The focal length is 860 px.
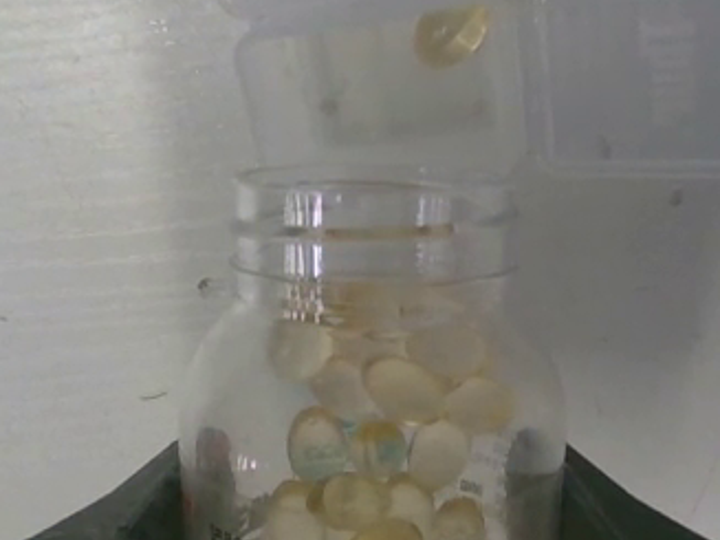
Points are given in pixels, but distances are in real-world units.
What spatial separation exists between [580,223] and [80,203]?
3.63 inches

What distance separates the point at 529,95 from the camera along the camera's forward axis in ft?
0.478

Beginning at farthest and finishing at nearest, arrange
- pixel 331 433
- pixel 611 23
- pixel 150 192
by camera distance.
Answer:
pixel 150 192 > pixel 611 23 > pixel 331 433

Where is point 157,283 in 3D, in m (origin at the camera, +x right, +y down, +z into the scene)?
(-0.039, 0.003, 0.168)

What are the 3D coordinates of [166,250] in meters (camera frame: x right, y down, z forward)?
(-0.037, -0.003, 0.165)

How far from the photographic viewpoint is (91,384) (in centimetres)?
18.1

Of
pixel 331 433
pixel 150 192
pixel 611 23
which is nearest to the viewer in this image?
pixel 331 433

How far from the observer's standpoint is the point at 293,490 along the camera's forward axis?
0.099 m

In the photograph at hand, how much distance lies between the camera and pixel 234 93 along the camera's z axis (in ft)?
0.493

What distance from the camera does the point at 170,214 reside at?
162 millimetres

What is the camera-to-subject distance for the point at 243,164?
0.511 ft

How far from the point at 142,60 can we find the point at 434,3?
0.164ft

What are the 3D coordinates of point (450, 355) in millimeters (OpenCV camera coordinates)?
(11, 10, 100)

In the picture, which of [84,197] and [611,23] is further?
[84,197]

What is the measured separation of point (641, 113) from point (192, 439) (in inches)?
3.59

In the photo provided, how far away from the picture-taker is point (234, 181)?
15.7 cm

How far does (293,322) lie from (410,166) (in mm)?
58

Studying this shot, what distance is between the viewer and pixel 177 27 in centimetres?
14.6

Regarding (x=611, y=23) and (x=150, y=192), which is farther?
(x=150, y=192)

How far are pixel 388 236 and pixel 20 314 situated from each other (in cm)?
10.3

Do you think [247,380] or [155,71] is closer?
[247,380]

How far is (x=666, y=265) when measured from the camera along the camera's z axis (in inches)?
6.20

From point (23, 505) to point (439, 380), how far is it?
139mm
